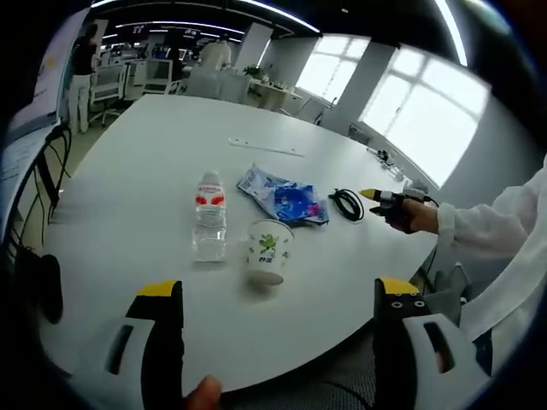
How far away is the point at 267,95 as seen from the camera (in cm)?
334.7

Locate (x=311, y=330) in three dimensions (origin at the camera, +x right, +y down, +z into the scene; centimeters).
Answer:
(4.8, 18.7, 21.4)

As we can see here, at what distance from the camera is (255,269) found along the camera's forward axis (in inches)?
8.61

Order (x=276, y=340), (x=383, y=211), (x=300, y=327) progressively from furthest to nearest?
(x=383, y=211) > (x=300, y=327) > (x=276, y=340)

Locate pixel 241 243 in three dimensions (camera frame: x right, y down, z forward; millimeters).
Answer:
(-62, 65, 289)

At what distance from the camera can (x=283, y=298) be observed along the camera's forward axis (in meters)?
0.242

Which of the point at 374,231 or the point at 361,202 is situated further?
the point at 361,202

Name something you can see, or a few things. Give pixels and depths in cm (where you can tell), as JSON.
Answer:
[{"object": "crinkled blue snack bag", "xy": [282, 196], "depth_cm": 36.5}, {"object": "smooth white round table", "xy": [154, 145], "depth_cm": 38.2}, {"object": "clear plastic water bottle", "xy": [209, 225]}, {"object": "printed paper cup", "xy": [268, 250], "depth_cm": 23.3}]

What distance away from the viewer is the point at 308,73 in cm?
362.5

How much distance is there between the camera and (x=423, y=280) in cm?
167.9

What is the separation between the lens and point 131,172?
0.289 metres

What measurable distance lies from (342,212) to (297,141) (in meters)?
0.450

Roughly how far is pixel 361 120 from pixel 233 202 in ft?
9.975

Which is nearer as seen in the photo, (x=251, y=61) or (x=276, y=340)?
(x=276, y=340)

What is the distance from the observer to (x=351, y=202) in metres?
0.530

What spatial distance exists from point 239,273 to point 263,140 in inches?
20.45

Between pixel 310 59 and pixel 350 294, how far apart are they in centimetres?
510.0

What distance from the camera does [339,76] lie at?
2.898 m
